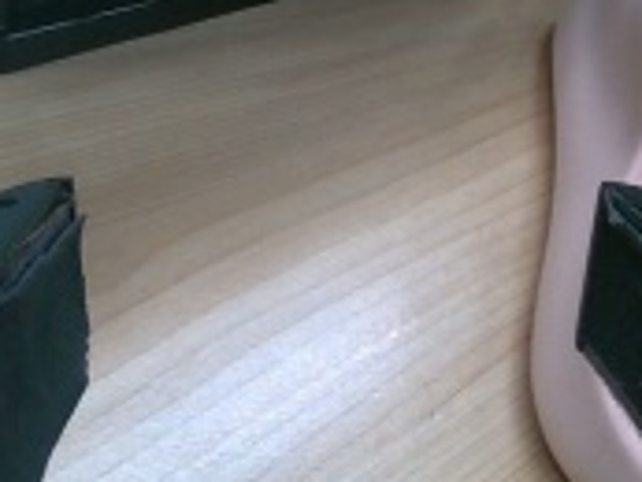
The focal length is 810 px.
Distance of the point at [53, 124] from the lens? 0.229 meters
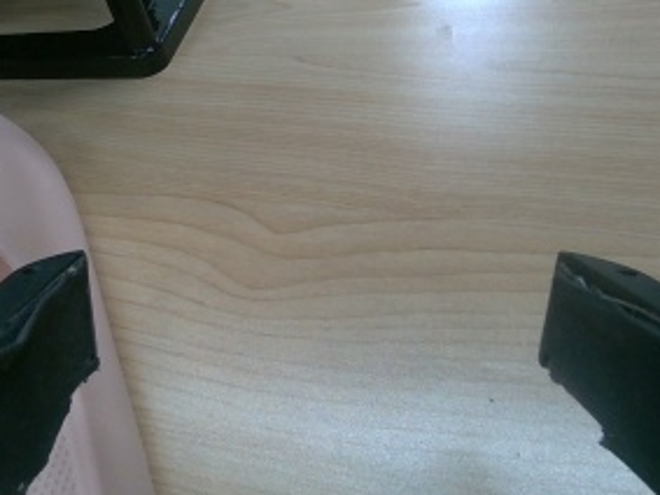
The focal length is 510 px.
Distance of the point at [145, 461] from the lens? 0.145 meters
